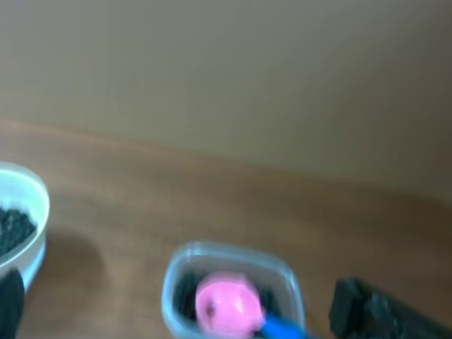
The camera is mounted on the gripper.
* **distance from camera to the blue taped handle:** 338mm
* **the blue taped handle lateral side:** right
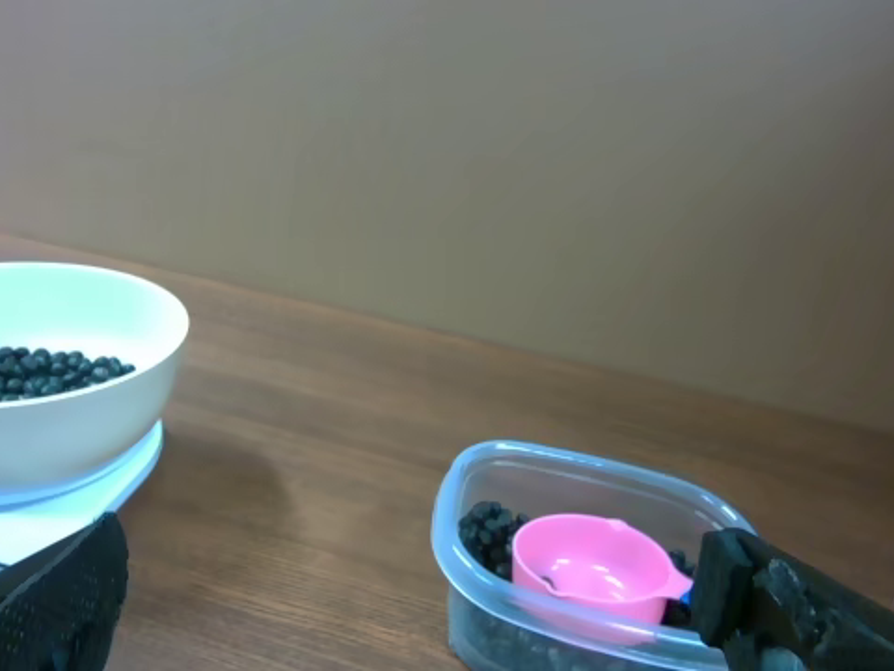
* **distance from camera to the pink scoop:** 312mm
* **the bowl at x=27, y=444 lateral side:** left
